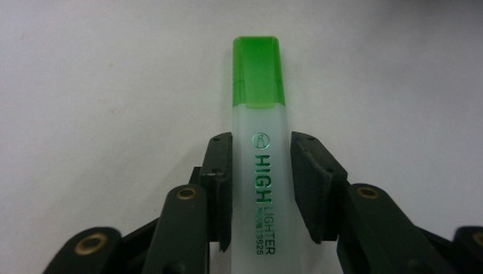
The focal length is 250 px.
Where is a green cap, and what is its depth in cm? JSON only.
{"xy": [256, 67], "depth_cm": 10.7}
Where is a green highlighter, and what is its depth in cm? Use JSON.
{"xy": [265, 248], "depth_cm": 8.1}
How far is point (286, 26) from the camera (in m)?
0.152
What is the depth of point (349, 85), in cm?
13.7
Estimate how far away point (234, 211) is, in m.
0.086
